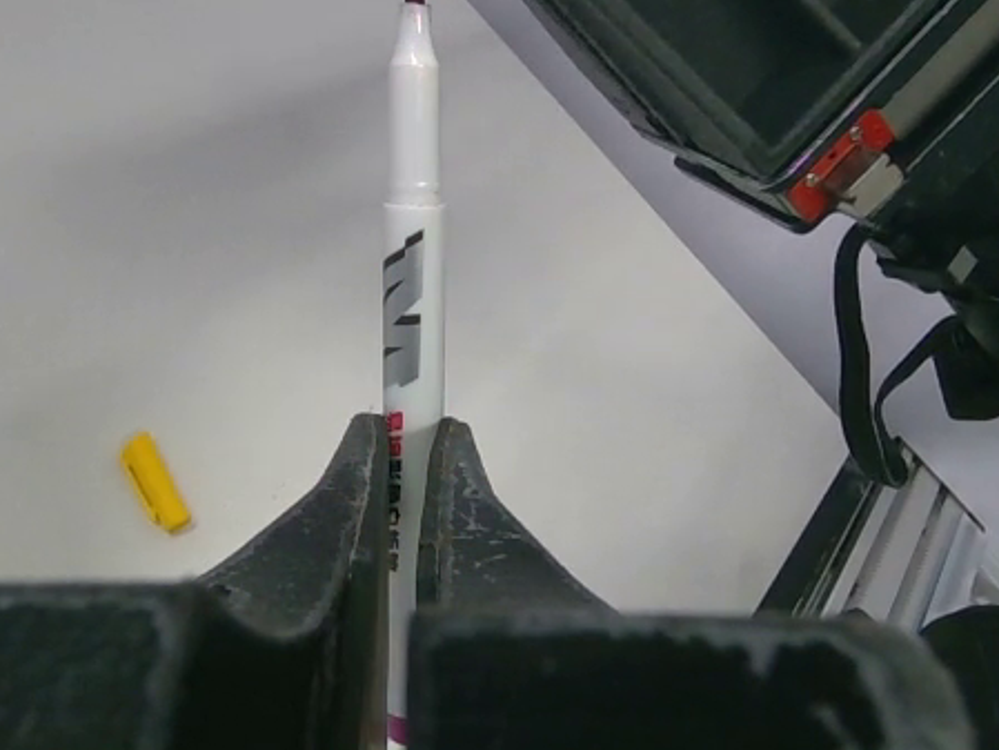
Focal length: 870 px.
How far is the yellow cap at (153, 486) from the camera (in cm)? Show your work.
Actual size ≈ 4.1 cm
Edge pixels: (131, 441), (176, 531)
Size in pixels = √((176 - 131)² + (531 - 441)²) = 101 px
Depth = focal length · actual size / size in pixels = 870 · 4.1 / 101 = 35.3 cm
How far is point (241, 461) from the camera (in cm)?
37.8
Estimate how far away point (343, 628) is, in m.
0.07
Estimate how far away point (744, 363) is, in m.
0.62
